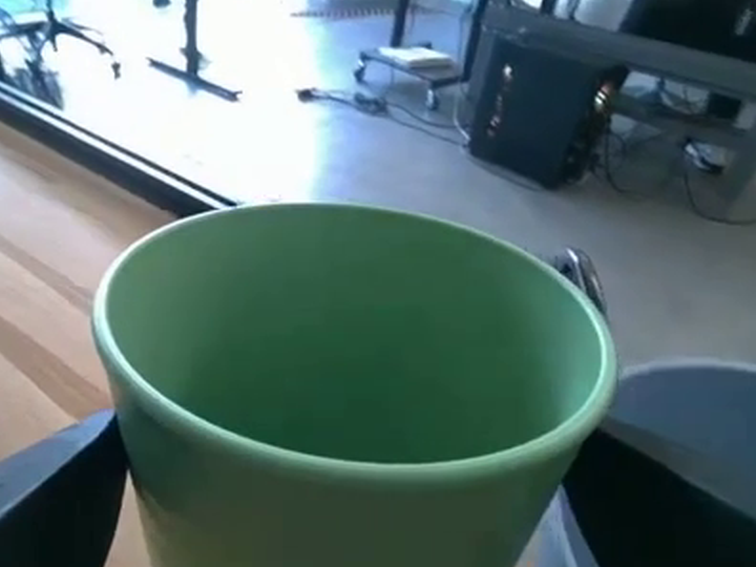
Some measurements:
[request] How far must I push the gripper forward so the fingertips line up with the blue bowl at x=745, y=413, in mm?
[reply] 79 mm
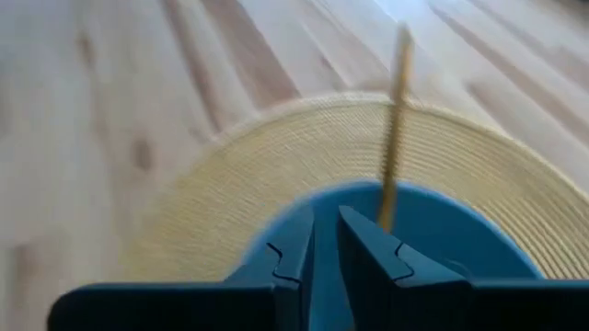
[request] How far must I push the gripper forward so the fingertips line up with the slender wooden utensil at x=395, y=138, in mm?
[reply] 149 mm
